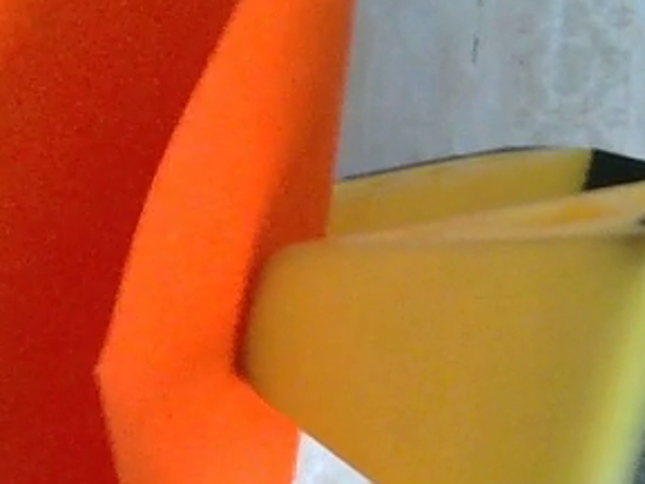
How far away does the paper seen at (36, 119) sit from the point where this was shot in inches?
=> 3 in.
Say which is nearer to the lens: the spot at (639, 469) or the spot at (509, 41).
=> The spot at (639, 469).
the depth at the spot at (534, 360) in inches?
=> 3 in.
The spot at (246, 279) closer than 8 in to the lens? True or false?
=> True.
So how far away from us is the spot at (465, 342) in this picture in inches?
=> 3 in.
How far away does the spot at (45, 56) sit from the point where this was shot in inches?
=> 3 in.
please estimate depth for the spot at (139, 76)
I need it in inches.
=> 4 in.
